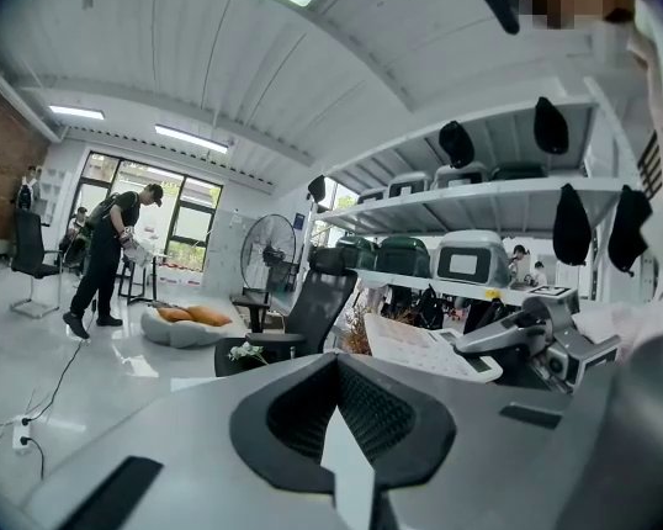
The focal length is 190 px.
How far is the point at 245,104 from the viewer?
2077 mm

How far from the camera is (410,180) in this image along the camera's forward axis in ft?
3.72

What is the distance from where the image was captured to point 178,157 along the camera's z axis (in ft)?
10.04

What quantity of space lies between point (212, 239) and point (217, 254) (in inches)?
12.95

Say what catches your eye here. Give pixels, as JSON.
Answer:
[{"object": "calculator", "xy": [425, 348]}]

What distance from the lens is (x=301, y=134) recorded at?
2754mm

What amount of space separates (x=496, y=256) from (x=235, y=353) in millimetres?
1251

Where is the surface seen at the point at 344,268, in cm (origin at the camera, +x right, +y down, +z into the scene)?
(7.0, 1.7, 99.6)

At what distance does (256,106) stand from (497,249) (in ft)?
10.65

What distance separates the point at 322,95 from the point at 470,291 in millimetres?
2701

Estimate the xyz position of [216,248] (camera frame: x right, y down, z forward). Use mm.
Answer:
(-2381, -348, 3486)

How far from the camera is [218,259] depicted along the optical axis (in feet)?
11.49

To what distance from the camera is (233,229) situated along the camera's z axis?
144.49 inches

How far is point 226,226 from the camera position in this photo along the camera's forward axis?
3602 mm

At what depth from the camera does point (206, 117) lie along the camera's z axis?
6.944ft
